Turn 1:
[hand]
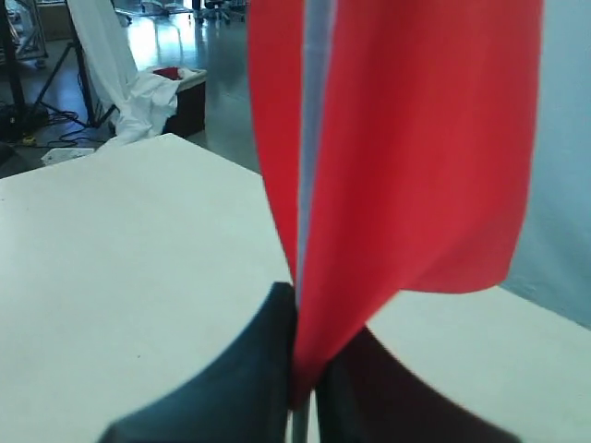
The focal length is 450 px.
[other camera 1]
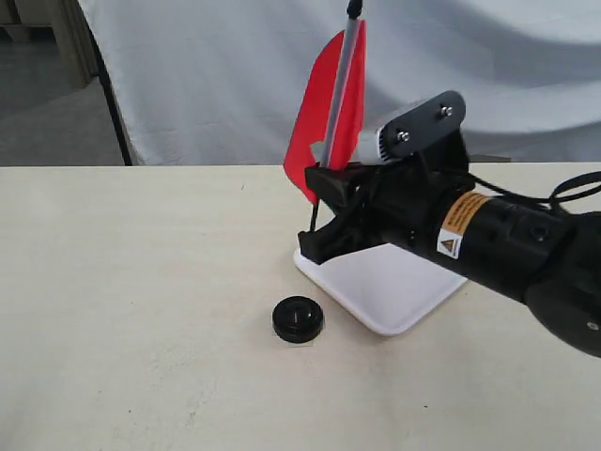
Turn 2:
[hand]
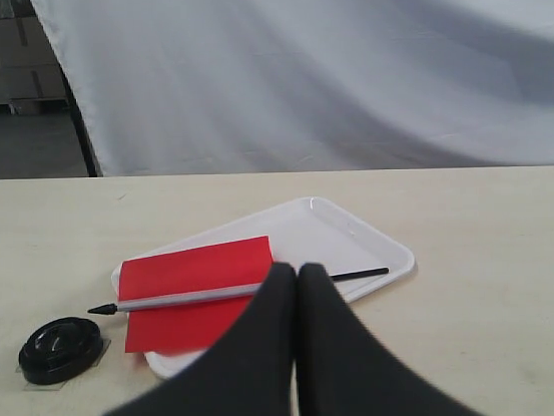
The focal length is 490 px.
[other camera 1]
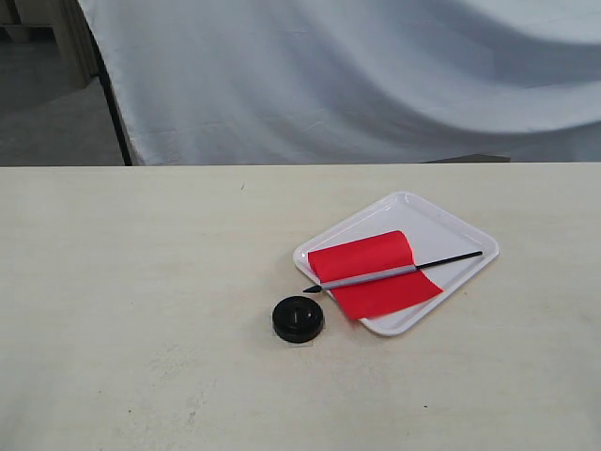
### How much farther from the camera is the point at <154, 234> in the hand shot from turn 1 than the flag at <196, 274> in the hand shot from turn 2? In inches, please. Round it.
5 inches.

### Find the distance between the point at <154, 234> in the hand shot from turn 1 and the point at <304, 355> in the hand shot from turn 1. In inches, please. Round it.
About 21 inches.

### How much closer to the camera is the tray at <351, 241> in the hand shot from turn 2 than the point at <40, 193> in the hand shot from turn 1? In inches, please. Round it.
5 inches.

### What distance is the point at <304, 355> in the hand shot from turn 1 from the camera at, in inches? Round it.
About 3 inches.

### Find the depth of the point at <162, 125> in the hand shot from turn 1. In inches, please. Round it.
About 114 inches.

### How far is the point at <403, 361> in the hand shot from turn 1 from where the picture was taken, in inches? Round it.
About 17 inches.

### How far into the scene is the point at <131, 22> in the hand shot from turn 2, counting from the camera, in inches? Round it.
About 45 inches.

